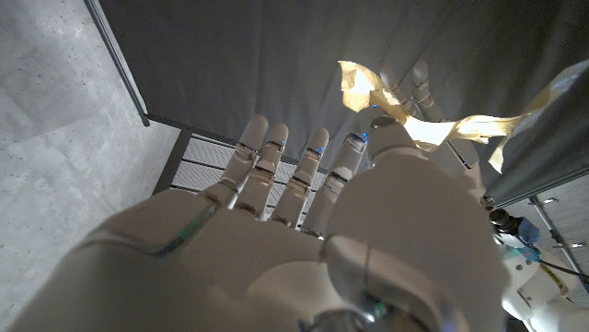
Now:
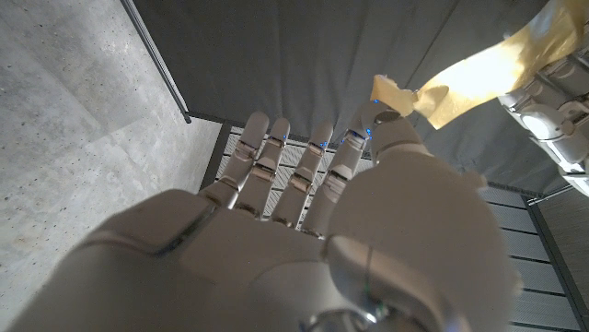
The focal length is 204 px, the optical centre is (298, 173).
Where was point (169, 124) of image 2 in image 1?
[122, 125]
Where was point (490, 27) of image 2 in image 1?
[437, 82]
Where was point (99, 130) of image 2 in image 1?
[31, 129]
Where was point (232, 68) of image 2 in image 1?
[205, 79]
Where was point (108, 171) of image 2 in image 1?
[37, 178]
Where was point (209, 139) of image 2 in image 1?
[166, 142]
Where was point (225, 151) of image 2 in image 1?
[185, 157]
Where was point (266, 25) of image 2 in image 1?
[247, 45]
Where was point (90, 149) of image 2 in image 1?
[16, 151]
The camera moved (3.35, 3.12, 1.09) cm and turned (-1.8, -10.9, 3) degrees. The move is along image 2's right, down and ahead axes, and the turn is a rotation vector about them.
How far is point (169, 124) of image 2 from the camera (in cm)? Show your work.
In image 1: (122, 125)
Lens distortion: small
With the camera's turn undone = (122, 125) rotated by (1.8, 10.9, -3) degrees = (178, 132)
Parallax in x = 178 − 169 = 9 px, too small to triangulate
Depth ≈ 94.9 cm
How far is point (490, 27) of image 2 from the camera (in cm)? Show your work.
In image 1: (437, 82)
Lens distortion: small, but non-square pixels can throw off triangulation
Depth ≈ 42.1 cm
